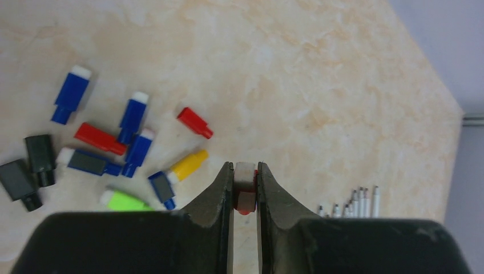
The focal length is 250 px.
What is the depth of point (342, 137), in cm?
35.2
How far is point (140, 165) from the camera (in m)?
0.190
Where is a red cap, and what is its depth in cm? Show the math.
Location: (189, 117)
Edges: (181, 111), (211, 136)
Apparent size = √((211 − 181)² + (136 − 111)²) = 39 px
Real size ≈ 3.5 cm
Distance = focal length × real size / apparent size = 250 × 3.5 / 39 = 22.4 cm
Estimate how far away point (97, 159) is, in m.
0.172
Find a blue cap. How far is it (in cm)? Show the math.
Location: (76, 82)
Edges: (58, 122), (82, 68)
Apparent size = √((82 − 58)² + (122 − 68)²) = 59 px
Real size ≈ 4.0 cm
Distance = focal length × real size / apparent size = 250 × 4.0 / 59 = 16.9 cm
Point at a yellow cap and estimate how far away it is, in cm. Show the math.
Location: (189, 164)
Edges: (175, 174), (206, 152)
Apparent size = √((206 − 175)² + (174 − 152)²) = 38 px
Real size ≈ 3.4 cm
Distance = focal length × real size / apparent size = 250 × 3.4 / 38 = 22.4 cm
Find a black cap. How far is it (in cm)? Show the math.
Location: (37, 142)
Edges: (37, 135), (47, 186)
Apparent size = √((47 − 37)² + (186 − 135)²) = 52 px
Real size ≈ 3.3 cm
Distance = focal length × real size / apparent size = 250 × 3.3 / 52 = 15.9 cm
